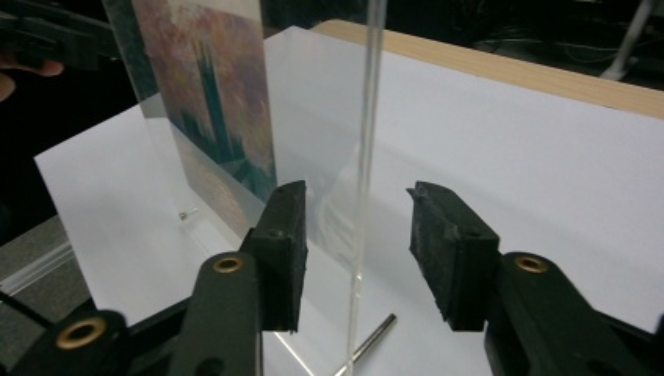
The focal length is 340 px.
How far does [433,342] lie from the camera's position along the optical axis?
0.765 ft

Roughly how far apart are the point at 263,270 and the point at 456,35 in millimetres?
2150

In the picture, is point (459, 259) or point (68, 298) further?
point (68, 298)

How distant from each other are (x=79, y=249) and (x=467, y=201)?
39.5 centimetres

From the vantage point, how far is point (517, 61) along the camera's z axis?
1.626 feet

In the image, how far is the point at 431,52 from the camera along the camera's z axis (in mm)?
554

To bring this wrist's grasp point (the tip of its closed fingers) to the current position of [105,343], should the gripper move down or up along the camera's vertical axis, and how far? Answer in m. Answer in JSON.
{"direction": "down", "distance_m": 0.018}

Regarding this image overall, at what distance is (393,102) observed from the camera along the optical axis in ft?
1.458

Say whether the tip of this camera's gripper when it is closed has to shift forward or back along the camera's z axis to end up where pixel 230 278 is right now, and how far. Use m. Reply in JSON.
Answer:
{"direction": "back", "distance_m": 0.046}

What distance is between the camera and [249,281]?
65 millimetres

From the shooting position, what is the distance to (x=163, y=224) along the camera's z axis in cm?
35.7

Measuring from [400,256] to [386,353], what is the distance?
7.9 centimetres

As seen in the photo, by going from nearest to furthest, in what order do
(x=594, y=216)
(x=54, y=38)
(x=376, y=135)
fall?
(x=54, y=38)
(x=594, y=216)
(x=376, y=135)

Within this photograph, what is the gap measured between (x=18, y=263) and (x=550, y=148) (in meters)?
1.466

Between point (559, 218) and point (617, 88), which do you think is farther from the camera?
point (617, 88)

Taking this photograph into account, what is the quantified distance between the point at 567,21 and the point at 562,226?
1.867m

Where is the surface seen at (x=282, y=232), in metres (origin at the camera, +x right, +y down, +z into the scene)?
(-0.011, 0.010, 0.075)

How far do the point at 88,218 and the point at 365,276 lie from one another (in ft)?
1.063

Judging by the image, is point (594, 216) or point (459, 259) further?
point (594, 216)

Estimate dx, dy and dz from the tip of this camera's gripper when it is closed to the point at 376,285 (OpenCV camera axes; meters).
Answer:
(0.027, 0.071, 0.157)

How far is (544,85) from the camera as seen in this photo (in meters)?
0.442

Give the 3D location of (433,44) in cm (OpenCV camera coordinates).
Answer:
(17.2, -24.3, 57.5)

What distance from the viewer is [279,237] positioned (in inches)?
2.89

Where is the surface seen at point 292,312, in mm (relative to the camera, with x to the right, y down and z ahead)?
(-9, 28, 76)

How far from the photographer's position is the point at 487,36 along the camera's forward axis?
1859 millimetres

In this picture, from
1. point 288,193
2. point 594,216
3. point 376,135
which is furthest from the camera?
point 376,135

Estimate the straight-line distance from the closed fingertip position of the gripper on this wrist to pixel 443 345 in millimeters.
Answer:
169
